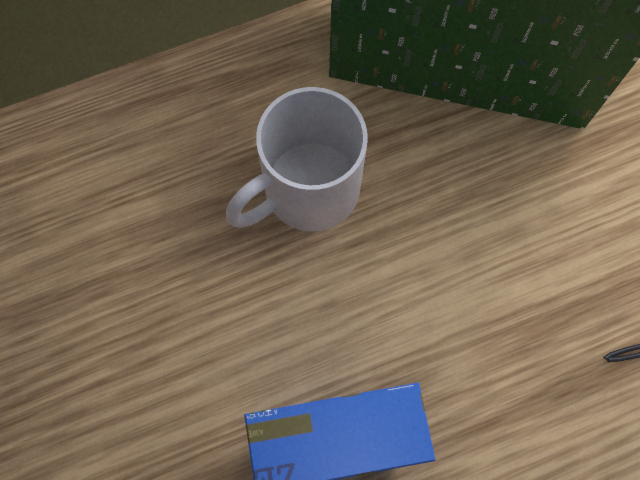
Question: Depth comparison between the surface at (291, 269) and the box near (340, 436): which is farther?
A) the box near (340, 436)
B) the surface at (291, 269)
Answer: B

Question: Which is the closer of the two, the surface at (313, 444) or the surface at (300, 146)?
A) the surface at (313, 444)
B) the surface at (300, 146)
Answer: A

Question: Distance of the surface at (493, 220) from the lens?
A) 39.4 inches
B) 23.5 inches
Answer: B

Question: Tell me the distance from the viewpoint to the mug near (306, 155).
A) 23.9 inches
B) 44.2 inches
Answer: A

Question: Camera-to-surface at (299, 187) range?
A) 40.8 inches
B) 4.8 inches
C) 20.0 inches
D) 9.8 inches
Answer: C

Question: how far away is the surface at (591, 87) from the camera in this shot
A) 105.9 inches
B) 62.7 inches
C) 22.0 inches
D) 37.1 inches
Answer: C

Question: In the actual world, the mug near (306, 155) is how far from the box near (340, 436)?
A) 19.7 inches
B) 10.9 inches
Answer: B

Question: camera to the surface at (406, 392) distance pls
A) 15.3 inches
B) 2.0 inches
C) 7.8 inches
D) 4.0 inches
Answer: A

